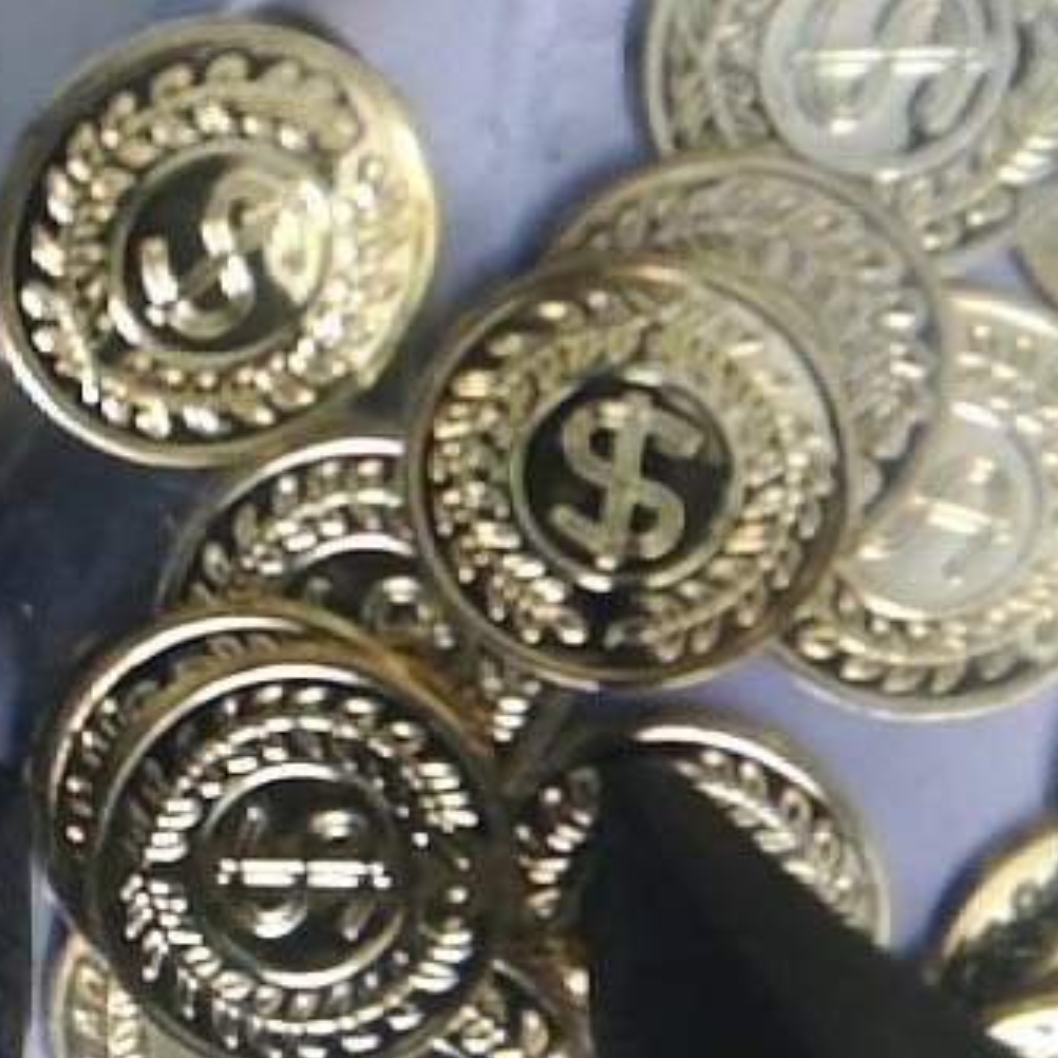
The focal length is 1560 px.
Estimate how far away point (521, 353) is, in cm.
12.1
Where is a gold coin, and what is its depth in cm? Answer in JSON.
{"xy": [213, 216], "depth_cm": 11.5}
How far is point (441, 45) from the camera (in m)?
0.117
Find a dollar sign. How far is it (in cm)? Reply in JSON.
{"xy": [635, 422], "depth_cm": 12.0}
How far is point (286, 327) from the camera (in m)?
0.120
